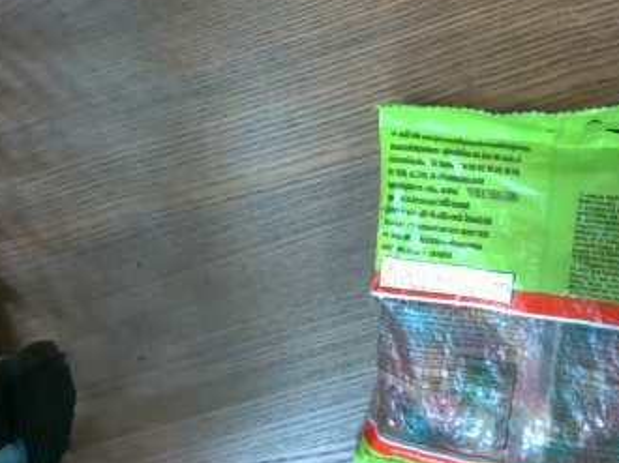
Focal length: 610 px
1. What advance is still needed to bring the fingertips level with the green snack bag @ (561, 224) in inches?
about 4.6 inches
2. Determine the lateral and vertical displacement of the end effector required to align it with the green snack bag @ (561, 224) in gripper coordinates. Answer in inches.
2.6 inches right / 1.8 inches down
